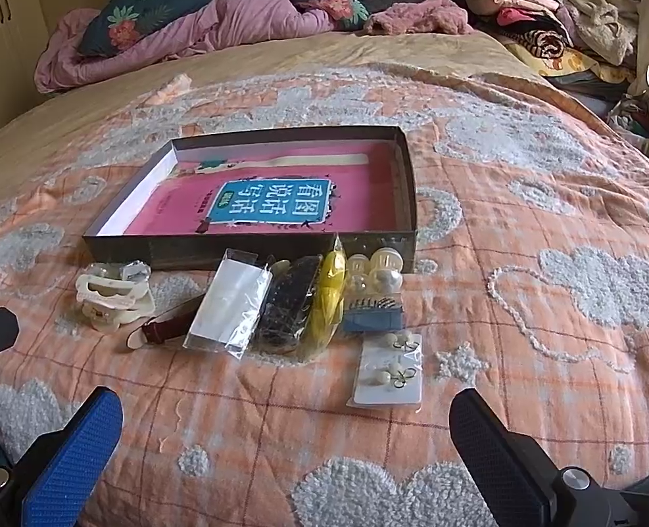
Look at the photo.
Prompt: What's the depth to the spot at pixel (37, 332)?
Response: It's roughly 29.8 cm from the lens.

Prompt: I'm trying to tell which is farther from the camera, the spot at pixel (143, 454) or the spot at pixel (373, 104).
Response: Farther: the spot at pixel (373, 104)

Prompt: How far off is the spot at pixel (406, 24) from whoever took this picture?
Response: Close to 135.3 cm.

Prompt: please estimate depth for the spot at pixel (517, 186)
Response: 41.1 cm or so.

